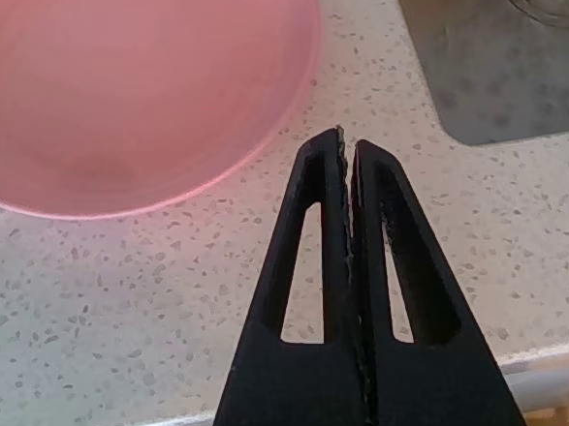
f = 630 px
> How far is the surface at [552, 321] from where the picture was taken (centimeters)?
27.5 cm
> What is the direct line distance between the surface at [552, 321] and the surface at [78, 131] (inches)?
9.5 in
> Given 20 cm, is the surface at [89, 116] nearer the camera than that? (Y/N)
N
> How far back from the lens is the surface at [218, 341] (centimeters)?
27.2 cm
